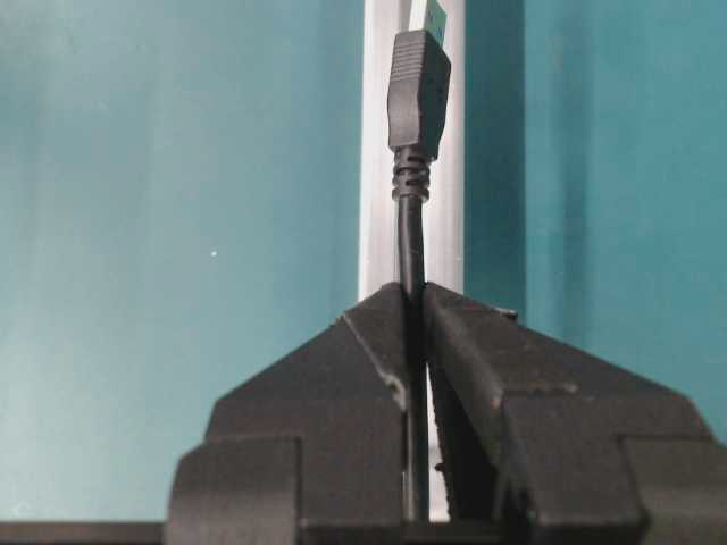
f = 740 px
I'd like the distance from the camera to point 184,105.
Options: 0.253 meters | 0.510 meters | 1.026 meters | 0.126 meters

0.253 meters

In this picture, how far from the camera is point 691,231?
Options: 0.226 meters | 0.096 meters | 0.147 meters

0.226 meters

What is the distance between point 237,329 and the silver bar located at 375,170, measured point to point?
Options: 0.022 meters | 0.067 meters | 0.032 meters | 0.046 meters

0.067 meters

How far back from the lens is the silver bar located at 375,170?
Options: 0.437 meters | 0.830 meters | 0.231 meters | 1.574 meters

0.231 meters

